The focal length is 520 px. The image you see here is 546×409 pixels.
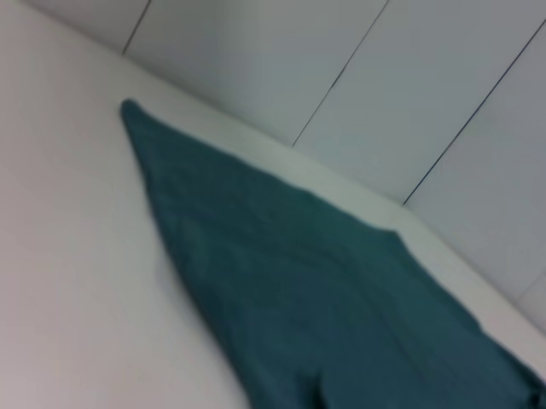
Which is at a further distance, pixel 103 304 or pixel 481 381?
pixel 481 381

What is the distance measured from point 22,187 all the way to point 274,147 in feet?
2.271

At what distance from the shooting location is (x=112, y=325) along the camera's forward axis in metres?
0.301

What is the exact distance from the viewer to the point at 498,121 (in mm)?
1230

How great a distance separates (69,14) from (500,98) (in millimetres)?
957

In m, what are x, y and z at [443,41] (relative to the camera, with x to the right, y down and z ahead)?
(0.384, -0.366, 1.148)

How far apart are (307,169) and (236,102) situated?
19.8cm

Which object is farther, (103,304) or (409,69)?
(409,69)

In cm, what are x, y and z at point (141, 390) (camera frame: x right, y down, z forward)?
(-6.5, 9.4, 27.0)

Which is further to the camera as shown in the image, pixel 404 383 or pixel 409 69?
pixel 409 69

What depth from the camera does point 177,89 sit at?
3.248ft

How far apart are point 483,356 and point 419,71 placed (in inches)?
28.54

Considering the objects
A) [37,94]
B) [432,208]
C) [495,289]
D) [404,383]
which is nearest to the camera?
[404,383]

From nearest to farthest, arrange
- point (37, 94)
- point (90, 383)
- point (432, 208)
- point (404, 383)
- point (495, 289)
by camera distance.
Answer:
1. point (90, 383)
2. point (404, 383)
3. point (37, 94)
4. point (495, 289)
5. point (432, 208)

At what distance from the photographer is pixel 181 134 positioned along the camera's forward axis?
0.708 metres

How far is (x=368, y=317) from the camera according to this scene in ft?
1.756

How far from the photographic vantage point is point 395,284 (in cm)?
68.9

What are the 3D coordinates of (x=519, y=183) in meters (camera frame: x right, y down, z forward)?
(0.547, -0.054, 1.142)

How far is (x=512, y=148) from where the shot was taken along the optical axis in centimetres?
118.2

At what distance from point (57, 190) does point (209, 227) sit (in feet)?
0.468

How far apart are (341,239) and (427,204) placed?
658mm

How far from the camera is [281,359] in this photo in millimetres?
361

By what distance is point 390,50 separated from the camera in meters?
1.116
